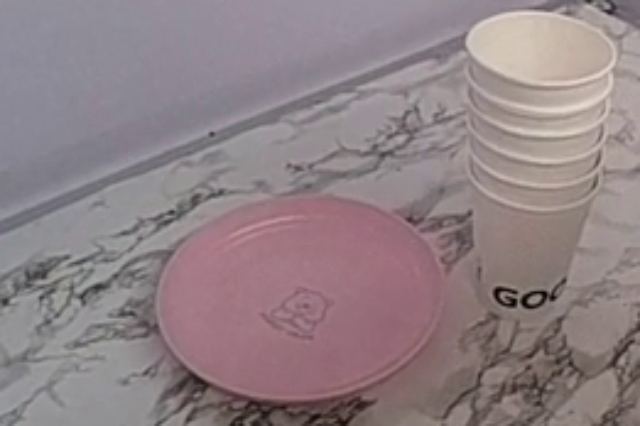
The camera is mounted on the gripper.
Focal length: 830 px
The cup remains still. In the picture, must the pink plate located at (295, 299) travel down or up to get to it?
up
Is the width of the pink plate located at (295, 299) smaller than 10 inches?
yes
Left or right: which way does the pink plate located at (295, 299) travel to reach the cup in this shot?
right
